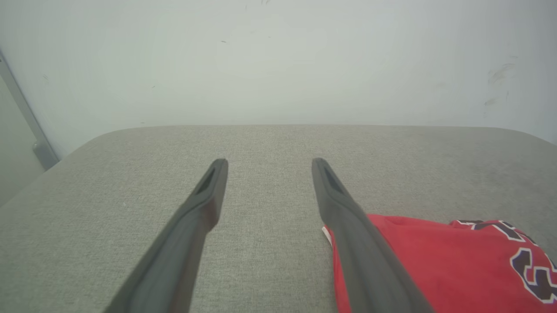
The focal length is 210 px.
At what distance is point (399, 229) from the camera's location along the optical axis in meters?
0.22

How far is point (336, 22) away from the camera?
0.54 m

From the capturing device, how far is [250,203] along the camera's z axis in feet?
0.88

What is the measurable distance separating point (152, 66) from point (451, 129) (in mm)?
780

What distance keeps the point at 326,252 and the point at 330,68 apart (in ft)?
1.69

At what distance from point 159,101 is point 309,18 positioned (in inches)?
18.86

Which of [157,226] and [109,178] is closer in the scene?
[157,226]

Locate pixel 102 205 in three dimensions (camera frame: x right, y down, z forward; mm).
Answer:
(-221, 74, 263)

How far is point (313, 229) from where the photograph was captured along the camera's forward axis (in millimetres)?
238

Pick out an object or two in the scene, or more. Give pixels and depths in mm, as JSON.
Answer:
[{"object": "garment", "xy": [435, 261], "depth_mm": 192}]

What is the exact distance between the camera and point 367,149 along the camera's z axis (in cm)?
38.4

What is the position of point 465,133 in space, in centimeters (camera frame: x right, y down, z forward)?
(43.2, -3.3, 47.1)

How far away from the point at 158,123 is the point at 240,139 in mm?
385

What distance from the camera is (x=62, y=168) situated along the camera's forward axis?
13.61 inches

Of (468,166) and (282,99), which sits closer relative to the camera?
(468,166)

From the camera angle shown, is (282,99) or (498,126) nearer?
(282,99)

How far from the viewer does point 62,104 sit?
2.019ft

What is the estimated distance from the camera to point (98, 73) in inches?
22.69
